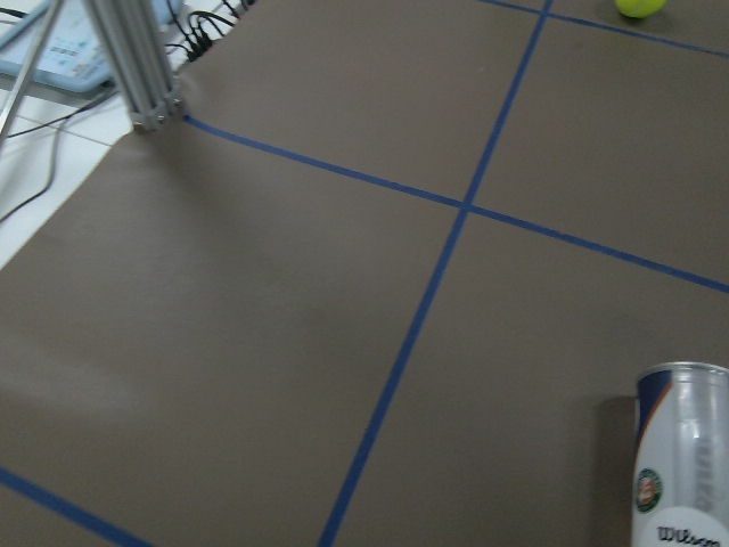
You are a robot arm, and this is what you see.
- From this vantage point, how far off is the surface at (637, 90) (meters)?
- ~0.677 m.
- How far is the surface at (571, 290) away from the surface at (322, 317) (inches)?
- ~9.5 in.
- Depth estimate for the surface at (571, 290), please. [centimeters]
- ~51.3 cm.
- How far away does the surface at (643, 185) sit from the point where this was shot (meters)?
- ~0.588 m.
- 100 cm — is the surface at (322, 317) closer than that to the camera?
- Yes.
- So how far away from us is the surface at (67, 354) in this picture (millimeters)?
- ~470 mm.
